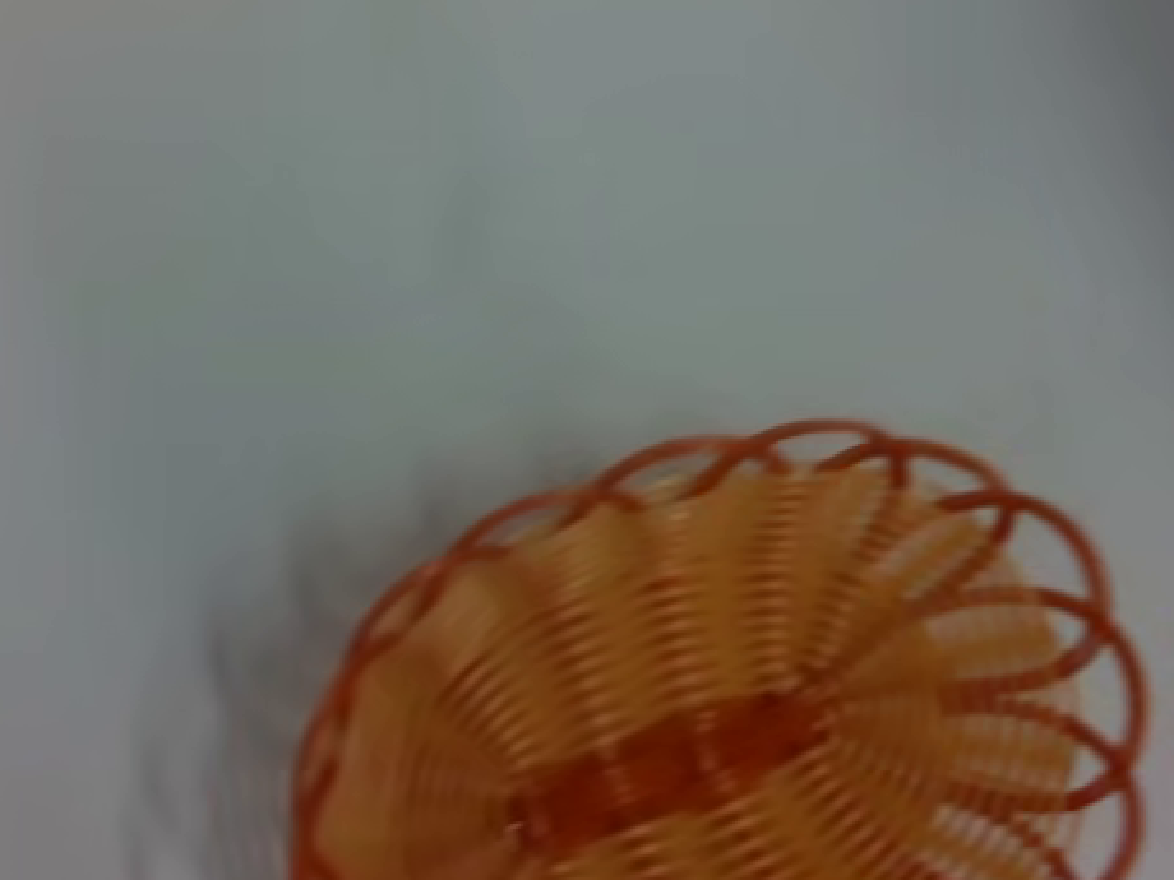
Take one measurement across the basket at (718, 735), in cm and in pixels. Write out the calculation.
True span ≈ 19.3 cm
Edge pixels: (312, 718), (1144, 718)
Span in pixels = 1144 - 312 = 832 px
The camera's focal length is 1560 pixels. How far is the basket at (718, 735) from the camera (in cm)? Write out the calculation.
Depth = focal length · true span / span in pixels = 1560 · 19.3 / 832 = 36.2 cm
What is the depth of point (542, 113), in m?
0.363
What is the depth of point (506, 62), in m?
0.363
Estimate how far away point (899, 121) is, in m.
0.373
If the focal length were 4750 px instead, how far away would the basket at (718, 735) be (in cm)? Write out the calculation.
Depth = focal length · true span / span in pixels = 4750 · 19.3 / 832 = 110.2 cm
